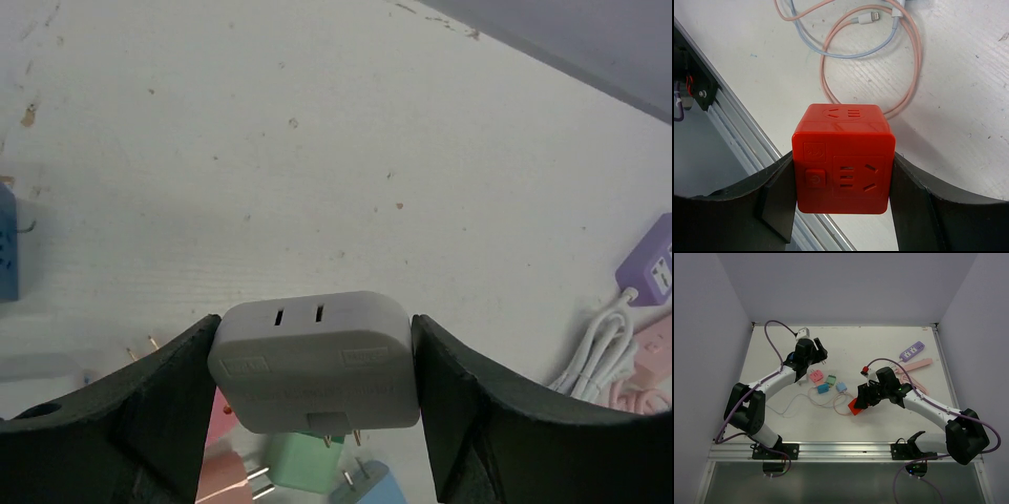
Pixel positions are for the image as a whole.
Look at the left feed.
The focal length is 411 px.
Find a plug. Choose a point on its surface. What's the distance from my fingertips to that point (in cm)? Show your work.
Where the fingertips would meet: at (320, 323), depth ≈ 14.8 cm
Plug: at (314, 361), depth ≈ 12.1 cm
Ahead = object depth − fingertip depth = 12.1 − 14.8 = -2.7 cm
Right of the fingertips ≈ 0.0 cm
Down from the fingertips ≈ 0.7 cm
Straight-line distance = √(ahead² + right² + down²) = √((-2.7)² + 0.0² + 0.7²) = 2.8 cm
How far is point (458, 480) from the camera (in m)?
0.10
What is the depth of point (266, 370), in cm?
12.4
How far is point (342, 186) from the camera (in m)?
0.32
